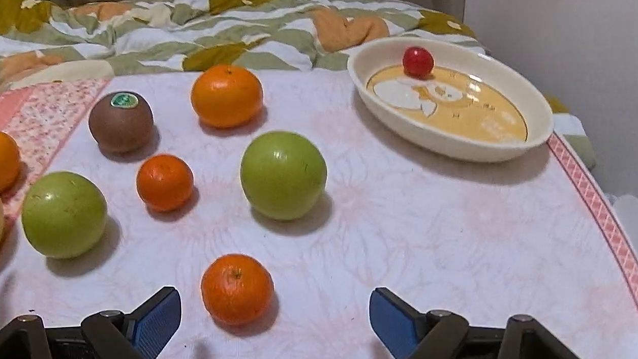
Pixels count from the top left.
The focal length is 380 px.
If the photo is rotated 180 degrees, on which side of the red tomato at [419, 63] does the apple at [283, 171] appear, right or left?
[1] left [2] right
Answer:
[2]
If this photo were printed on thin paper, held up to a light and viewed from the back, on which side would the red tomato at [419, 63] be: left or right?
[1] right [2] left
Answer:
[2]
Trimming the image from the top edge downward, which of the red tomato at [419, 63] or the apple stays visible longer?
[1] the apple [2] the red tomato
Answer:
[1]
With image rows numbered from the top starting at zero, is the row number of the red tomato at [419, 63] larger than that of the apple?
[1] yes [2] no
Answer:
[2]
If a cord tied at the lens exactly reached the apple, would it be too short for the red tomato at [419, 63]?
[1] yes [2] no
Answer:
[1]
